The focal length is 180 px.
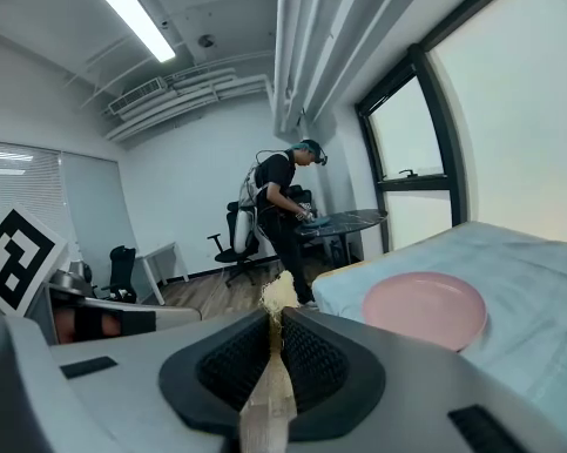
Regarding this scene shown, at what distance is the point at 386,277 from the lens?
18.10 inches

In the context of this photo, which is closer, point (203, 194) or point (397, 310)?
point (397, 310)

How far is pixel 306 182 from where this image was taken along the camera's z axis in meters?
2.717

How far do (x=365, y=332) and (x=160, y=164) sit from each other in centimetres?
342.8

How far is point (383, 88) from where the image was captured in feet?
3.676

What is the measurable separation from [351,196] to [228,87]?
2.258m

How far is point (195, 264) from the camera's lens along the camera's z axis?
9.333 feet

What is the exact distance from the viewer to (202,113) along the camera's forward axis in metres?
2.497

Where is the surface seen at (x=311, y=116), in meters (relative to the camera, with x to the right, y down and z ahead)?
(0.398, -1.508, 2.190)

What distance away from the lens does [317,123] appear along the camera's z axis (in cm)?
215.6

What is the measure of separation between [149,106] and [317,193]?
278.1cm

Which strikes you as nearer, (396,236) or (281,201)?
(281,201)

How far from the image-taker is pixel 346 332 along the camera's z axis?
72 millimetres

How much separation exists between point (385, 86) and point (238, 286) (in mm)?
2671

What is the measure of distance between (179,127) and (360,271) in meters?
3.349

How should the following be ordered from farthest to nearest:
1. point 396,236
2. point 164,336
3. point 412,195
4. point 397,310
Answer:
1. point 396,236
2. point 412,195
3. point 397,310
4. point 164,336

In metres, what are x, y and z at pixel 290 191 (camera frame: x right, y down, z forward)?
(0.108, -0.523, 2.638)

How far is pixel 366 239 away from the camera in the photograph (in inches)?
71.29

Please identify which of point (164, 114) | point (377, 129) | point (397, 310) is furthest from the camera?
point (164, 114)

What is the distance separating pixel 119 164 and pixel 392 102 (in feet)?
13.288

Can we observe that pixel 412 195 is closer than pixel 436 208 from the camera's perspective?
No

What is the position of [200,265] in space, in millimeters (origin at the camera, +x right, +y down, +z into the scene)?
(-1437, 689, 2858)

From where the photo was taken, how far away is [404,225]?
1.519 meters
